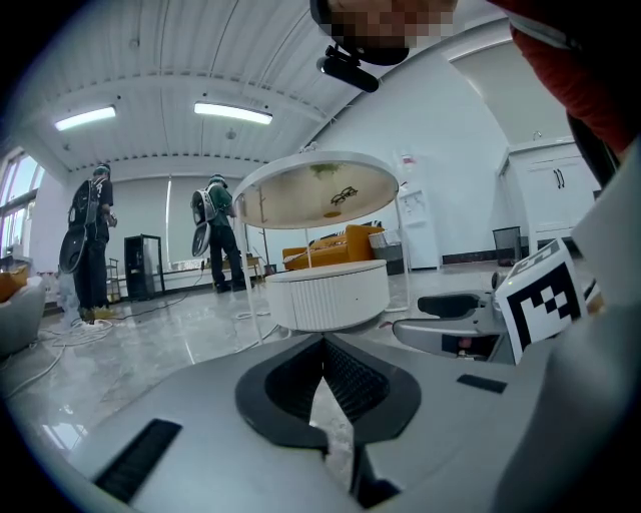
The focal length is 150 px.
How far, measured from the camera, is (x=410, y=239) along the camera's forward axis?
58.24 inches

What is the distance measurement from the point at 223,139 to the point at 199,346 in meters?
3.81

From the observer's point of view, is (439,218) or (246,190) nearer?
(246,190)

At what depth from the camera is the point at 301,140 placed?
10.000ft

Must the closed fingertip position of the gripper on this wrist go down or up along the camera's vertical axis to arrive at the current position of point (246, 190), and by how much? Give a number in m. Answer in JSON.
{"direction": "up", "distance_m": 0.216}

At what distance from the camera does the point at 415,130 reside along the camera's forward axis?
1.25 metres

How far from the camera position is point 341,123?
2.01 metres

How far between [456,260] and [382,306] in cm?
143.9

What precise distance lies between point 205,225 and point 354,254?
1.75m

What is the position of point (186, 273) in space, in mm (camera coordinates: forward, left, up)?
(2378, 2627, -309)

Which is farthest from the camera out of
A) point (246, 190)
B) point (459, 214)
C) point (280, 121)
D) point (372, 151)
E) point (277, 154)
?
point (277, 154)

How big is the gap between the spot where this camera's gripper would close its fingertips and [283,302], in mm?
328

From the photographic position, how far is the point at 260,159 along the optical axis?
349.4cm

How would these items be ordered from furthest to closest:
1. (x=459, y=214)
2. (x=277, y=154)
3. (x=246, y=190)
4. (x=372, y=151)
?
(x=277, y=154), (x=372, y=151), (x=459, y=214), (x=246, y=190)

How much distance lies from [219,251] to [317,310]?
2002 mm

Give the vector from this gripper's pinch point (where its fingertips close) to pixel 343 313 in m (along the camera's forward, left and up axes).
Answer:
(0.270, -0.051, -0.094)

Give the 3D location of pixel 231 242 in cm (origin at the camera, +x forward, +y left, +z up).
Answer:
(174.5, 112.6, 18.2)

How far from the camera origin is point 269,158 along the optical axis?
3549mm

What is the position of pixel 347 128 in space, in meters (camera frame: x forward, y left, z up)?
(1.945, -0.418, 2.044)

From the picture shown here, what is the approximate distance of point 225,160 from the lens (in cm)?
292.2

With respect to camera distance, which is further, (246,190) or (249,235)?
(249,235)

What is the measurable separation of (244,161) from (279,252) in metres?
2.50

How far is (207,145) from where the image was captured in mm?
2368

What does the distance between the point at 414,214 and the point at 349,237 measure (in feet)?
2.46

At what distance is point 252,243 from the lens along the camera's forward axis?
127.08 inches

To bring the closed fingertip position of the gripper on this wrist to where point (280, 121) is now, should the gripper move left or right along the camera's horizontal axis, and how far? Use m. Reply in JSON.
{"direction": "left", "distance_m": 0.799}

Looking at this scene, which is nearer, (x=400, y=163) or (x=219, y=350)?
(x=219, y=350)
